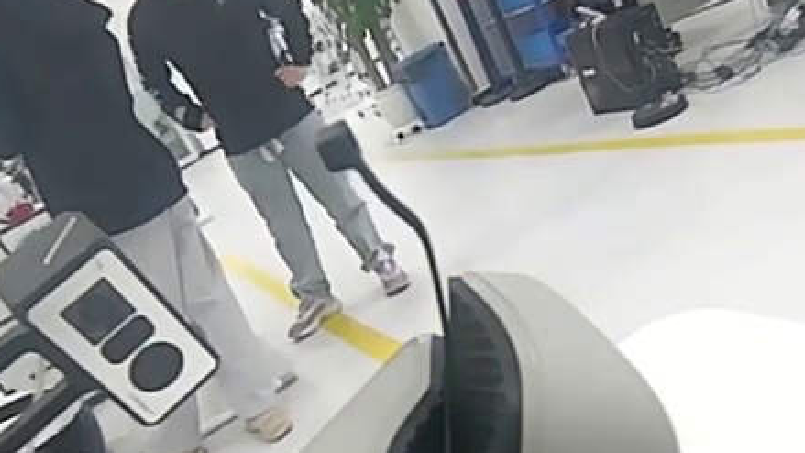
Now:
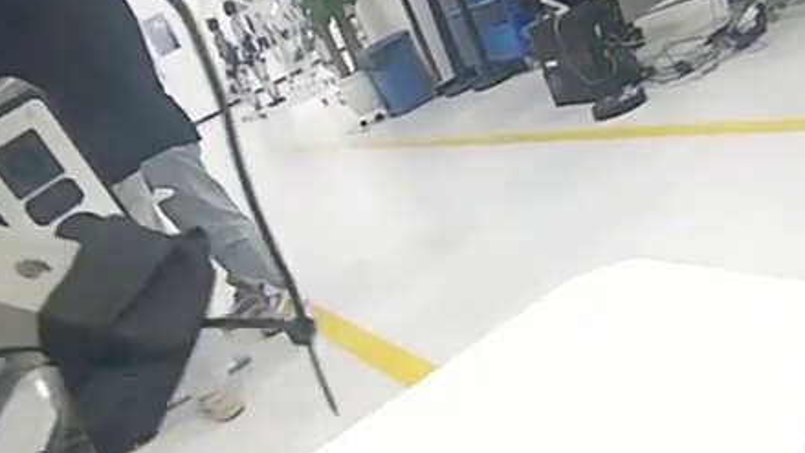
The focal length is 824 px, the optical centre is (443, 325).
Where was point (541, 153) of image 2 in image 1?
[581, 163]
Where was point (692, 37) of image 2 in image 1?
[732, 41]
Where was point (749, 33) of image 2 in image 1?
[791, 36]
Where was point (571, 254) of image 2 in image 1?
[615, 267]
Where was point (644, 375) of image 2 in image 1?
[721, 442]
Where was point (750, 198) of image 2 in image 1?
[798, 208]
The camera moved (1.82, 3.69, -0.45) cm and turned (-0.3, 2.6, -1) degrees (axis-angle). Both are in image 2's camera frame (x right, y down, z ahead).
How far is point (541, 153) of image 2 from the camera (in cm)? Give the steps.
In image 1: (581, 163)
Lens distortion: small
Without the rotation = (581, 163) rotated by (0.3, -2.6, 1) degrees = (546, 162)
Disparity in y = 162 - 153 = 9 px, too small to triangulate
Estimated depth ≈ 360.3 cm
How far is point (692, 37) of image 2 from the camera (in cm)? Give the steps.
In image 1: (732, 41)
Lens distortion: small
Without the rotation = (732, 41) rotated by (0.3, -2.6, 1) degrees = (696, 45)
Disparity in y = 45 - 37 = 8 px, too small to triangulate
Estimated depth ≈ 406.0 cm
